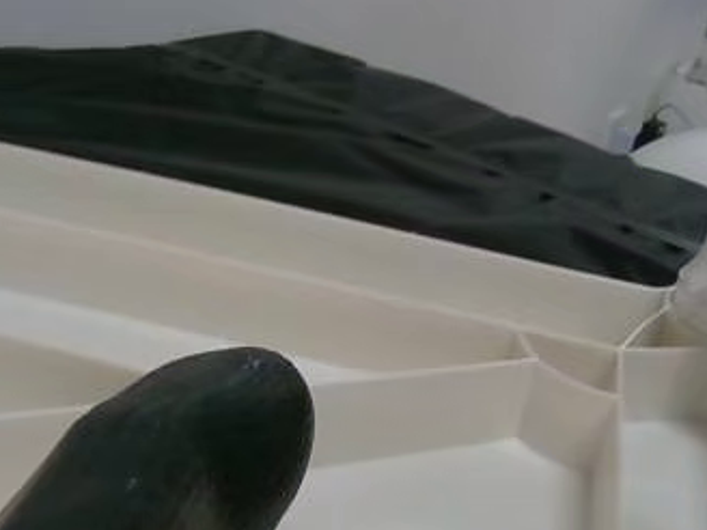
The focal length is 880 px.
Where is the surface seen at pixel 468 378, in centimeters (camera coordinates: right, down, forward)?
(3.6, 3.6, 27.0)

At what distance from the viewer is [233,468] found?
0.267 feet

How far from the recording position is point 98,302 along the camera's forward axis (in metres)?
0.317

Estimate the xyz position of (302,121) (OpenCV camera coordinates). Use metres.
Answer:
(-0.030, -0.089, 0.565)

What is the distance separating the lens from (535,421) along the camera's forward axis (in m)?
0.282

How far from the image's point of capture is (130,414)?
0.077 m

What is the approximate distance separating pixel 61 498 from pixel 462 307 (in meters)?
0.266

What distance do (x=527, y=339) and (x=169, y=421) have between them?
232mm

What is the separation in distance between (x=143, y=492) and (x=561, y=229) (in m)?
0.448

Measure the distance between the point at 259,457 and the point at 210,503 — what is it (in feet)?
0.037

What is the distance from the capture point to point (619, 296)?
320 mm

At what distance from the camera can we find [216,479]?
0.078 m

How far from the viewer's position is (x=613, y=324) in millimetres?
320

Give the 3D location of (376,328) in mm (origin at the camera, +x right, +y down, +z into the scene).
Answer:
(8, 22, 300)

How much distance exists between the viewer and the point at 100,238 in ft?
1.041

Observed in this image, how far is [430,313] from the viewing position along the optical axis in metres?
0.299
